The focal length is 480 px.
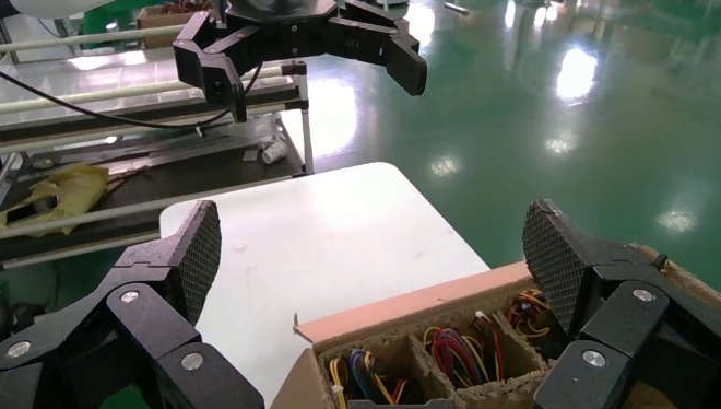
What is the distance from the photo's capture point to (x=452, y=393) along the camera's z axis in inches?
16.34

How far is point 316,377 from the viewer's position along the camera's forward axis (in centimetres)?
39.4

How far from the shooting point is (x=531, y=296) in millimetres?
489

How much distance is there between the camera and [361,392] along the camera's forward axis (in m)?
0.400

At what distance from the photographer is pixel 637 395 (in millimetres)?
460

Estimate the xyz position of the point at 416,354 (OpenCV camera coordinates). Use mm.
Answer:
(51, 138, 446)

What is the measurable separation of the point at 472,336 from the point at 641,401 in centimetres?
16.1

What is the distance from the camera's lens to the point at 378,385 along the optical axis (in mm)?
389

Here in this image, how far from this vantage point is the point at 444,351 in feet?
1.463

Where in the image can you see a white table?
(330,238)

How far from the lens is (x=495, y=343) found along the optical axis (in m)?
0.475

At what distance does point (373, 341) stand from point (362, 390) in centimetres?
5.9

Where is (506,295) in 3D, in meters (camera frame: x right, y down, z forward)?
(0.148, 0.093, 0.497)
